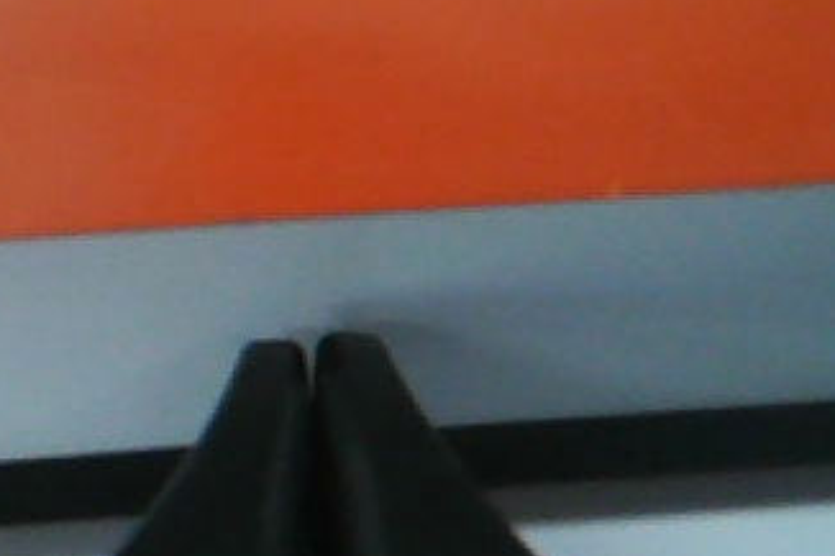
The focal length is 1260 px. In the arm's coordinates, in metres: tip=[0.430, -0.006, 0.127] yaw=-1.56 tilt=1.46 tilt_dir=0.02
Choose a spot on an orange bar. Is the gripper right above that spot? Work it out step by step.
Orange bar: at (339, 39)
Going straight down, the gripper lands at: (308, 422)
Gap right in the image: about 0.004 m
Gap up in the image: about -0.004 m
Image right, in the arm's axes = (cos(yaw), sin(yaw)) = (cos(-1.56), sin(-1.56)) = (0.011, -1.000)
Image up, in the arm's axes = (-sin(yaw), cos(yaw)) = (1.000, 0.011)
Move = gap right * image right + gap up * image up = 0.004 * (0.011, -1.000) + (-0.004) * (1.000, 0.011) = (-0.004, -0.004) m
Goal = tip + move = (0.430, -0.006) + (-0.004, -0.004) = (0.426, -0.010) m
Distance to move = sqrt((-0.004)^2 + (-0.004)^2) = 0.006 m
Lined up (within 0.02 m)? 0.006 < 0.02, so yes
